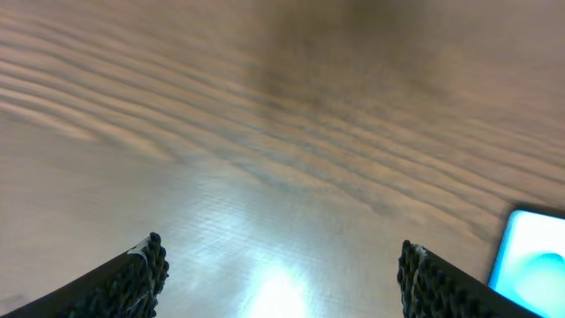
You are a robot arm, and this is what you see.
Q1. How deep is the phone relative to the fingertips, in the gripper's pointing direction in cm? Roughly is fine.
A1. 9 cm

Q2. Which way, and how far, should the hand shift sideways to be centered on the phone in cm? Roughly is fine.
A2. right: 19 cm

